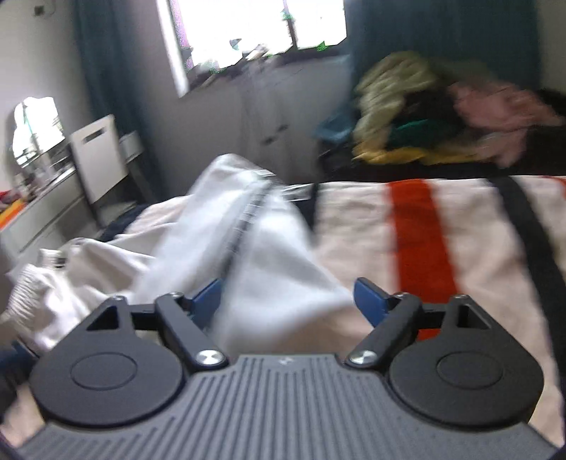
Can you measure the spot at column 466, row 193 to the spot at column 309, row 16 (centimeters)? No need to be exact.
148
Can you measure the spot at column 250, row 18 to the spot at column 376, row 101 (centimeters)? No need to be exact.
103
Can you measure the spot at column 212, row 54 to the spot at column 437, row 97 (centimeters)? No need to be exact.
138
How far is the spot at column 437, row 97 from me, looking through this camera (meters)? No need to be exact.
0.92
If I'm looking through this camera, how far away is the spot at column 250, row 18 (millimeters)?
1289
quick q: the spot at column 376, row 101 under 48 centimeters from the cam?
nope
